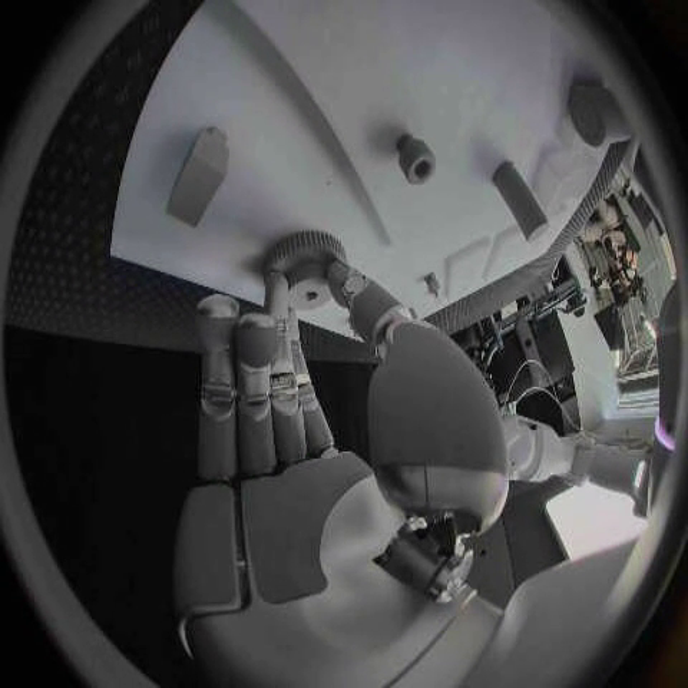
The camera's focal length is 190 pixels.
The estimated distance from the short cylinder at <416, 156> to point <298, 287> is 3.6 inches.
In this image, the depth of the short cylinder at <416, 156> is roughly 2.1 inches.
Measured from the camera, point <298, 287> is 4.9 inches away.
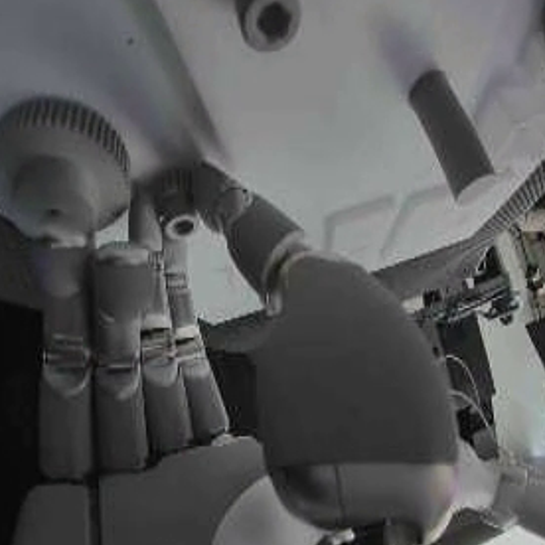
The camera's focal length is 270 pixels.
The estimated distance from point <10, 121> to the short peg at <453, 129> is 5.7 inches.
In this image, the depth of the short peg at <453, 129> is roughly 2.9 inches.
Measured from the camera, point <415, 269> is 15.8 inches away.
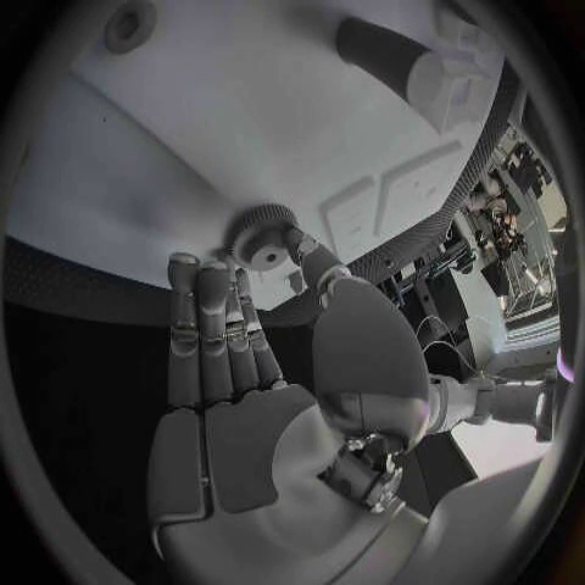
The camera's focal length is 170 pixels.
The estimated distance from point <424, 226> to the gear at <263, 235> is 13.6 inches.
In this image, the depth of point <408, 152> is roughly 3.9 inches.
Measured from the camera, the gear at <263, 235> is 4.9 inches away.
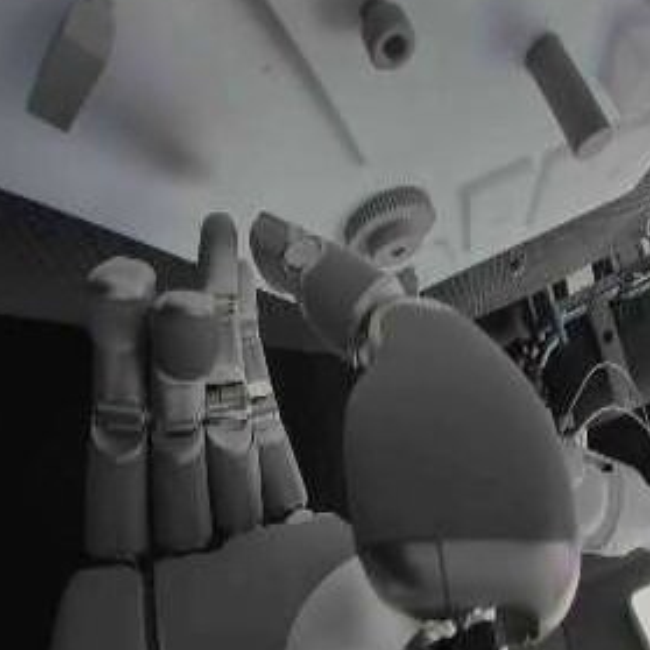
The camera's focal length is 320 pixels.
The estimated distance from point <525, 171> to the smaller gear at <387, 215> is 3.9 inches.
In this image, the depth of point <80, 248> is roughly 5.2 inches.
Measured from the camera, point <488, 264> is 14.1 inches away.
